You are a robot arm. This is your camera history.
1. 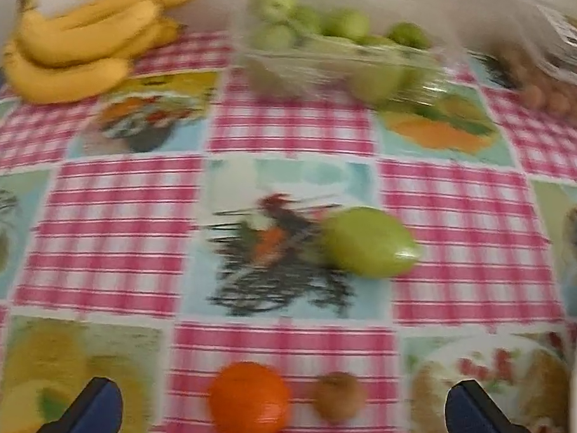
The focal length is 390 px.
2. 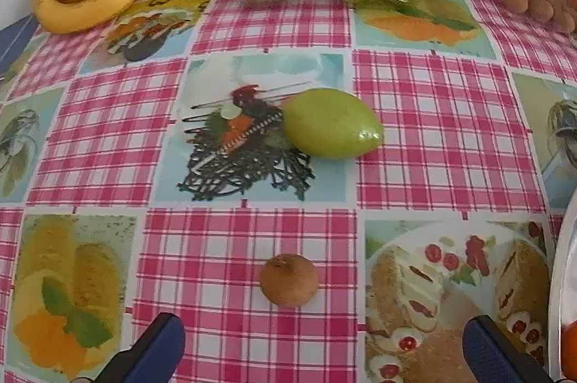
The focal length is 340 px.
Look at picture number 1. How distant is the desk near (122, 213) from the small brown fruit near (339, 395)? Somewhere around 186mm.
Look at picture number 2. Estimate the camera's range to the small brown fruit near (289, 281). I'd estimate 146mm.
